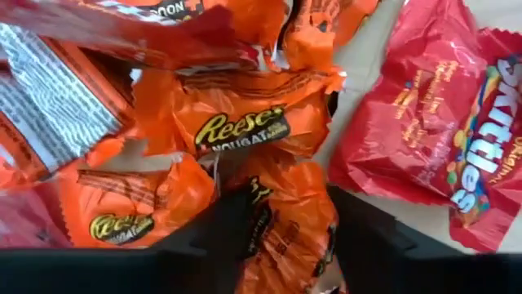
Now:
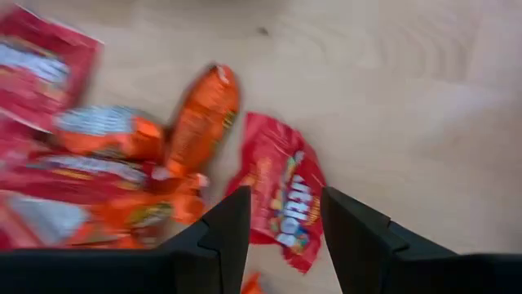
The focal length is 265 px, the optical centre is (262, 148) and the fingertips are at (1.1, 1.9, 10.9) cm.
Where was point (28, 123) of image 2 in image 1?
out of view
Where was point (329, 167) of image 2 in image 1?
out of view
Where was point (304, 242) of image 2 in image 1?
[484, 207]
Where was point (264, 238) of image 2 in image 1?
[433, 195]
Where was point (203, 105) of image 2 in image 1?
out of view
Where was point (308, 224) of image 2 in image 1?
[493, 180]
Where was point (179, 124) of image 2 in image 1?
out of view
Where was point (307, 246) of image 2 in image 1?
[485, 213]
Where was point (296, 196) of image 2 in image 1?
[491, 131]
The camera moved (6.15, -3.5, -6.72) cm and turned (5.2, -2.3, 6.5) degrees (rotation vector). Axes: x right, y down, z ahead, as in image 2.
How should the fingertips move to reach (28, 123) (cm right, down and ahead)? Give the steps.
Match in image 1: out of view, so can't triangulate
Depth by eye ~ 17.0 cm
Right of the camera ~ -15.2 cm
Down from the camera ~ -1.6 cm
Offset = (right, down, depth) - fingertips = (-15.2, -1.6, 17.0) - (1.1, 1.9, 10.9) = (-16.3, -3.5, 6.1) cm
Is that point where the fingertips would close? no
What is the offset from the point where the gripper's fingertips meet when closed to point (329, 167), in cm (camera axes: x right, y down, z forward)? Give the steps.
Match in image 1: out of view, so can't triangulate
Depth by eye ~ 16.2 cm
Right of the camera = (x - centre x) * depth / focal length = (329 - 262) * 16.2 / 265 = 4.1 cm
Down from the camera = (y - centre y) * depth / focal length = (167 - 148) * 16.2 / 265 = 1.2 cm
Offset = (right, down, depth) - fingertips = (4.1, 1.2, 16.2) - (1.1, 1.9, 10.9) = (3.0, -0.7, 5.3) cm
Is that point where the fingertips would close? no
